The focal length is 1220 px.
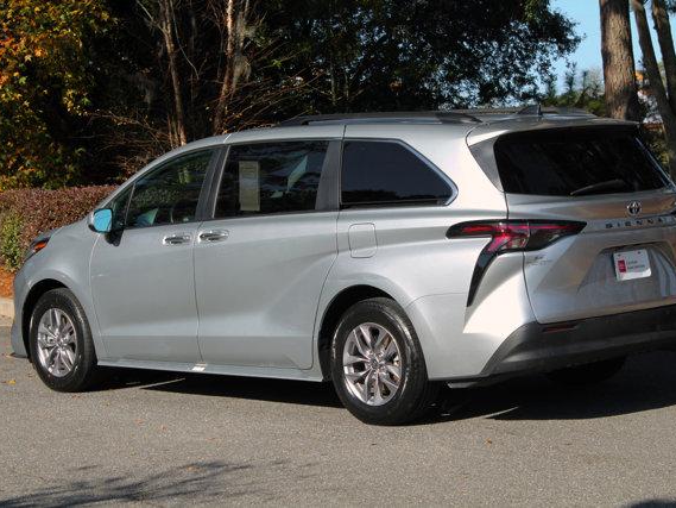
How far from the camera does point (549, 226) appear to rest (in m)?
6.63

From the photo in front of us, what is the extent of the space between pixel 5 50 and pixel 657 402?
11.1m

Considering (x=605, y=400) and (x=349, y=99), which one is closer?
(x=605, y=400)

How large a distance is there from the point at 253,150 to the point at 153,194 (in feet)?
3.18

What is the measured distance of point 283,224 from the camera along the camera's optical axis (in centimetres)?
758

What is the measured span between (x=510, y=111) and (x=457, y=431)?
202 cm

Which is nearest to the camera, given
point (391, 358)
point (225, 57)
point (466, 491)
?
point (466, 491)

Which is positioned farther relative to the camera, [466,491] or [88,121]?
[88,121]

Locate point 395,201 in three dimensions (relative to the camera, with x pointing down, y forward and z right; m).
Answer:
(-0.30, 7.11, 0.33)

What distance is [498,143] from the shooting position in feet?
22.7

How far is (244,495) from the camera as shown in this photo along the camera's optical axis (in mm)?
5860

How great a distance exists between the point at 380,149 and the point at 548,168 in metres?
1.03

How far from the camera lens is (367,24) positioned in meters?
19.0

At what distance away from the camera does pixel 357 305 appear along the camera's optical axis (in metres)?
7.22

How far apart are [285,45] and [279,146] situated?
10.3 meters

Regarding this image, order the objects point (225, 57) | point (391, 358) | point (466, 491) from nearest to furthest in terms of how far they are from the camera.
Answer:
1. point (466, 491)
2. point (391, 358)
3. point (225, 57)

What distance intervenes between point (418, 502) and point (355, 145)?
8.56 ft

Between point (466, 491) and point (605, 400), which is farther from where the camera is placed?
point (605, 400)

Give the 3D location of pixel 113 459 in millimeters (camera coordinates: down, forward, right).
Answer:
(1135, 6727, -1240)

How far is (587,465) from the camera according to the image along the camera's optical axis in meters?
6.10

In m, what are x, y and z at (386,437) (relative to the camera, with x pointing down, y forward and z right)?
(1.04, 6.92, 0.28)

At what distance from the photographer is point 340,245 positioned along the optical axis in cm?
724

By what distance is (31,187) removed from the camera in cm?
1700
